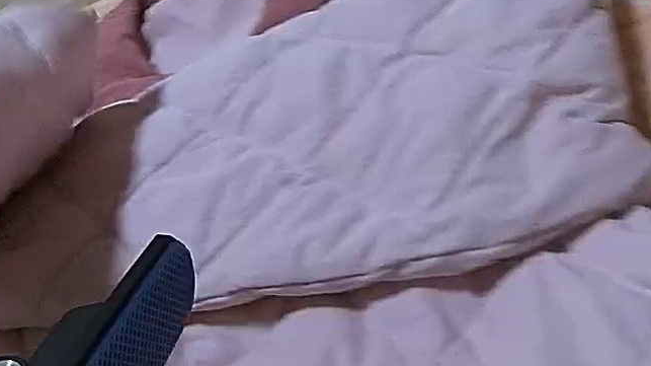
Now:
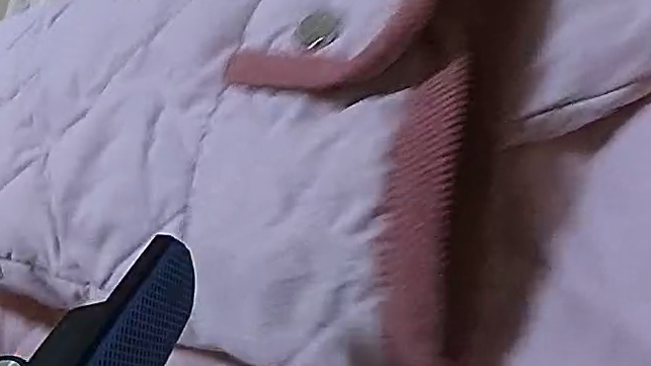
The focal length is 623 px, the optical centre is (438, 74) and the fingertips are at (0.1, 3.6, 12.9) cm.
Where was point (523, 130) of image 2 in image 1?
[423, 267]
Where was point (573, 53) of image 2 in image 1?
[470, 216]
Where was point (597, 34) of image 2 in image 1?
[492, 204]
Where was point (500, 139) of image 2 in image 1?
[403, 272]
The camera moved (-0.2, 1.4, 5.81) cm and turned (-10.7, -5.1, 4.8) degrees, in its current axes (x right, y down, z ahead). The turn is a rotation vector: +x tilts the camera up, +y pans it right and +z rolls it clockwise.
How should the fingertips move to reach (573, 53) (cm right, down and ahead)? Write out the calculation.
Same point in image 1: (470, 216)
Lens distortion: too large to triangulate
Depth ~ 17.5 cm
Right of the camera = (x - centre x) * depth / focal length = (573 - 438) * 17.5 / 623 = 3.8 cm
Down from the camera = (y - centre y) * depth / focal length = (53 - 74) * 17.5 / 623 = -0.6 cm
From the fingertips = (right, down, depth) - fingertips = (3.8, -0.6, 17.5) - (0.1, 3.6, 12.9) = (3.7, -4.2, 4.6) cm
Is that point where the fingertips would close? no
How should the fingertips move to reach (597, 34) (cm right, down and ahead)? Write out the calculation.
Same point in image 1: (492, 204)
Lens distortion: small
With the camera's turn undone = (492, 204) rotated by (10.7, 5.1, -4.8) degrees = (553, 80)
Shift in y = 80 - 34 = 46 px
Pixels from centre = 80 - 74 = 6 px
Depth = (focal length * move down - pixels from centre * move ahead) / shift = (623 * 1.4 - 6 * 5.81) / 46 = (872.2 - 34.86) / 46 = 837.34 / 46 = 18.2 cm
Right of the camera ~ 4.8 cm
Down from the camera ~ -1.2 cm
From the fingertips = (right, down, depth) - fingertips = (4.8, -1.2, 18.2) - (0.1, 3.6, 12.9) = (4.7, -4.8, 5.3) cm
Is that point where the fingertips would close? no
